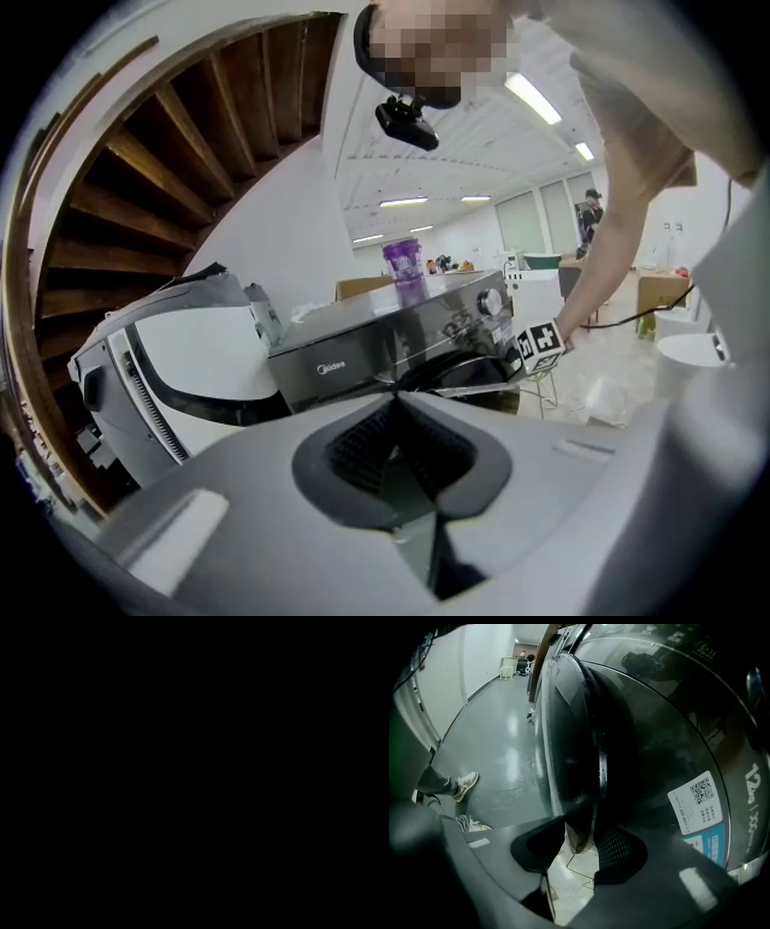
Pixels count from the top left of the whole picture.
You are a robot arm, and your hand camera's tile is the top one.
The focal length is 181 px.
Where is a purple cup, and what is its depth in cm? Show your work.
Position in the image: (400, 260)
Opposite edges: (388, 264), (419, 258)
Apparent size = √((419 − 388)² + (264 − 258)²) = 32 px
Real size ≈ 12.7 cm
Distance from the camera = focal length × real size / apparent size = 181 × 12.7 / 32 = 71.8 cm
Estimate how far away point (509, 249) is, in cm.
495.4
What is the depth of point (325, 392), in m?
0.286
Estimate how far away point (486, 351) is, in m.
0.415
